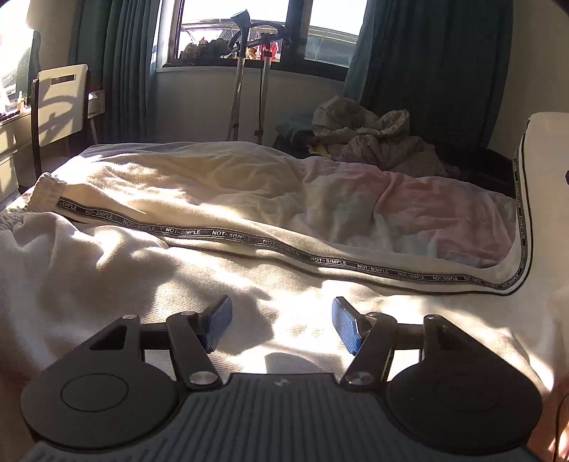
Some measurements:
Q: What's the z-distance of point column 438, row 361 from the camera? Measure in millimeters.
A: about 60 mm
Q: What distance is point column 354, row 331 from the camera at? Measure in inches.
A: about 4.0 in
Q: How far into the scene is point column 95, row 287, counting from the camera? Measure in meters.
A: about 0.156 m
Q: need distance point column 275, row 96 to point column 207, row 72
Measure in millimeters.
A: about 448 mm
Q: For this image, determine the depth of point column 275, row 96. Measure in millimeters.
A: about 1443 mm
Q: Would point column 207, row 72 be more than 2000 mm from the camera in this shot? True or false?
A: false
